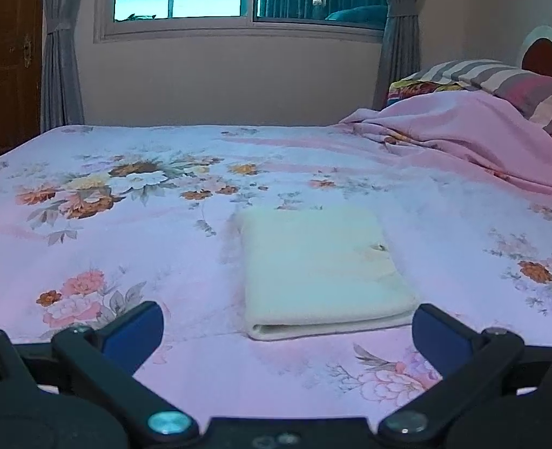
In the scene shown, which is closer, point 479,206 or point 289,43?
point 479,206

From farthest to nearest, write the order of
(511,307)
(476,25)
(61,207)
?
(476,25) → (61,207) → (511,307)

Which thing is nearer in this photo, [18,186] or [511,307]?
[511,307]

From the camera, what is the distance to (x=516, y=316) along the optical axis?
401mm

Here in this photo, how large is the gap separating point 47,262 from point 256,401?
36.2 centimetres

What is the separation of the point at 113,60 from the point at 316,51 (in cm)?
110.3

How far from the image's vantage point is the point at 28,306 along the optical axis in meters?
0.394

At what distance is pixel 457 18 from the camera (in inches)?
75.03

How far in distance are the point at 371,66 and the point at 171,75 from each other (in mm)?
1079

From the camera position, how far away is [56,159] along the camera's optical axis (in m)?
0.982

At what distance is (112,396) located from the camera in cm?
6.7

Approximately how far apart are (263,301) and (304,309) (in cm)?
4.4

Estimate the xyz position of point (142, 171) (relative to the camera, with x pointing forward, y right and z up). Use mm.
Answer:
(885, -307, 119)

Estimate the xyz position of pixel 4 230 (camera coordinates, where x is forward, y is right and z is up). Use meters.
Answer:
(0.572, -0.463, -0.014)

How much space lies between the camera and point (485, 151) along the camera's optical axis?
2.983 ft

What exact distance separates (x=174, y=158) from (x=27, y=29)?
1.705 meters

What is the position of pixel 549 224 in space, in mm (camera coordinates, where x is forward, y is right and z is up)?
(665, 540, -4)

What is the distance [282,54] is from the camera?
1977 millimetres

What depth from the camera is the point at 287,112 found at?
6.849ft

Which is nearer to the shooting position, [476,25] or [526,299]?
[526,299]

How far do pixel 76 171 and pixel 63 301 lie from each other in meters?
0.567

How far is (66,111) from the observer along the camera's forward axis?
1889 millimetres

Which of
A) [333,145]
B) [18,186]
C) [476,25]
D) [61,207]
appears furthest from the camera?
[476,25]
